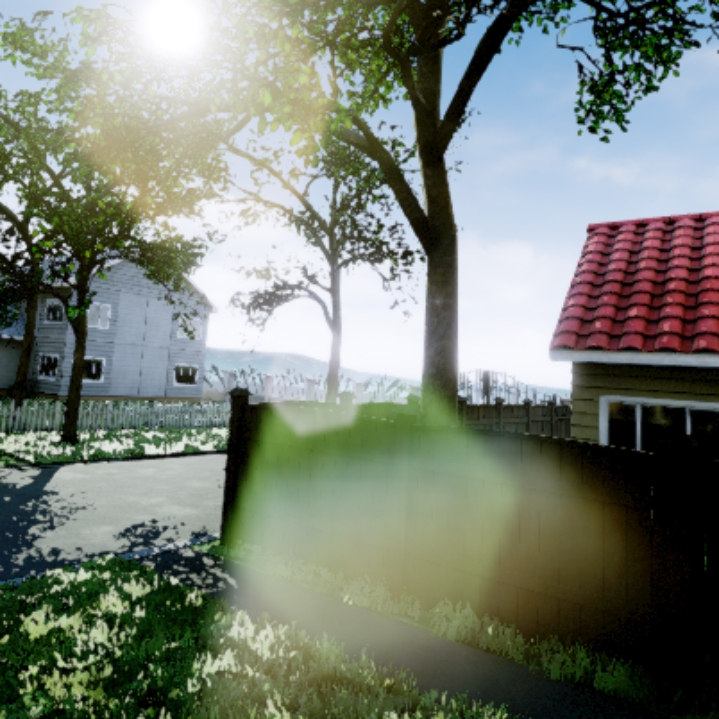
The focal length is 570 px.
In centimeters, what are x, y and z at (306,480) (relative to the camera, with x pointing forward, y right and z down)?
(814, -79, 165)

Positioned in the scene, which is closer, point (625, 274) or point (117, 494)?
point (117, 494)

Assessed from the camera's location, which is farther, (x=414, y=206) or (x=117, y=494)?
(x=117, y=494)

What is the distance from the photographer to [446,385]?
33.5 ft

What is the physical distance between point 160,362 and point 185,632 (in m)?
30.1

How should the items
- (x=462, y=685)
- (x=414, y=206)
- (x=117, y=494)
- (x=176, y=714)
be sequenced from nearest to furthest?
(x=176, y=714)
(x=462, y=685)
(x=414, y=206)
(x=117, y=494)

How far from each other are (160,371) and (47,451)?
65.1 ft

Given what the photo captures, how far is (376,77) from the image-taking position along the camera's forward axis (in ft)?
46.9

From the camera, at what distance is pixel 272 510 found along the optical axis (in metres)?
8.41

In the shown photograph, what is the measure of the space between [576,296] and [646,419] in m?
2.81

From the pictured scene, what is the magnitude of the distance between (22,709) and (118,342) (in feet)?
96.7

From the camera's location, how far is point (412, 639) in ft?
20.8

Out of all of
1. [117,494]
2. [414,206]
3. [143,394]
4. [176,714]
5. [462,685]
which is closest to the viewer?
[176,714]

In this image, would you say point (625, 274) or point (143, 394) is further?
point (143, 394)

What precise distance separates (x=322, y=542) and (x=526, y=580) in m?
2.64

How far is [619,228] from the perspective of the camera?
568 inches

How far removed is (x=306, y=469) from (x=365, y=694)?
3.55 metres

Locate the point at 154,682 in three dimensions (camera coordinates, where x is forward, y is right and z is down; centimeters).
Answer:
(479, -171, 263)

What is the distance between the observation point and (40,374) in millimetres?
29745

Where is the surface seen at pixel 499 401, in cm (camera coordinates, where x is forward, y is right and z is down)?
(1841, 412, 118)

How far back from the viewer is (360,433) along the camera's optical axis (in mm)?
7733

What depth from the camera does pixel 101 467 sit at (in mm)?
13968

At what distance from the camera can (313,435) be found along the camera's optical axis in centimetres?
812
